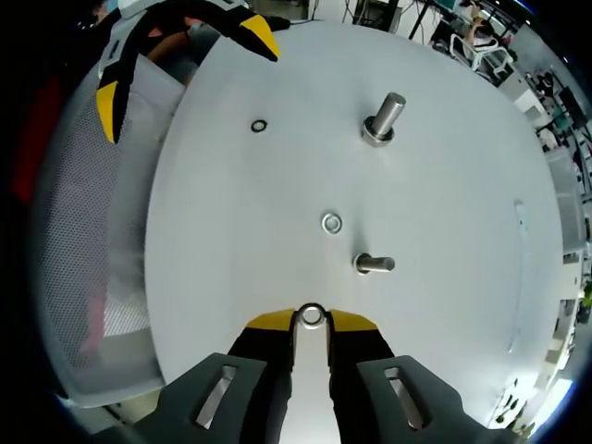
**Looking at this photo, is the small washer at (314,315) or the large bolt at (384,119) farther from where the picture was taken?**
large bolt

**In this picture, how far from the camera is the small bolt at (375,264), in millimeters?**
136

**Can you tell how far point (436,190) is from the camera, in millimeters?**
190

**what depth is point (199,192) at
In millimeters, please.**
183

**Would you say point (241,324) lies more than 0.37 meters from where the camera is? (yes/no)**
no

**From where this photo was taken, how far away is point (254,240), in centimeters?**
17.6

